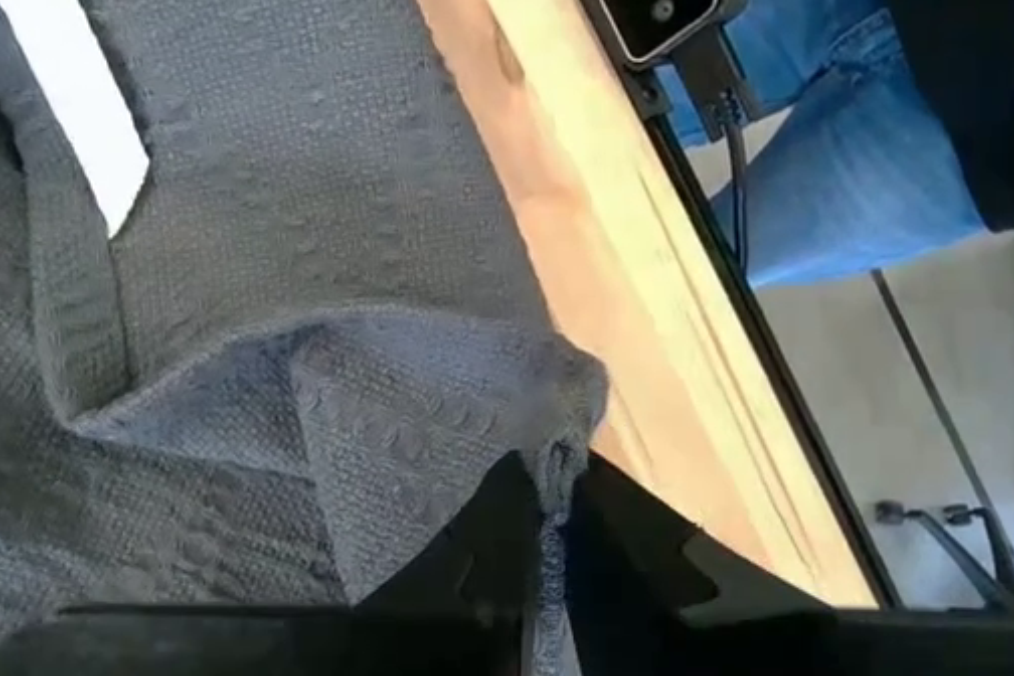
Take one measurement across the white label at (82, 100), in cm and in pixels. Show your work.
True size: about 1.5 cm
Edge pixels: (54, 114), (118, 84)
Apparent size = sqrt((118 - 54)^2 + (114 - 84)^2) = 71 px
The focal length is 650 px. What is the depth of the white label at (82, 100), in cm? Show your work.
Distance from the camera = focal length * true size / apparent size = 650 * 1.5 / 71 = 13.7 cm
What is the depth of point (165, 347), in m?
0.143
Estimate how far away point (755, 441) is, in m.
0.272
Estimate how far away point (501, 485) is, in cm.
8.6
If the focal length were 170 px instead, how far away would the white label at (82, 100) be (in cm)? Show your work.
Distance from the camera = focal length * true size / apparent size = 170 * 1.5 / 71 = 3.6 cm
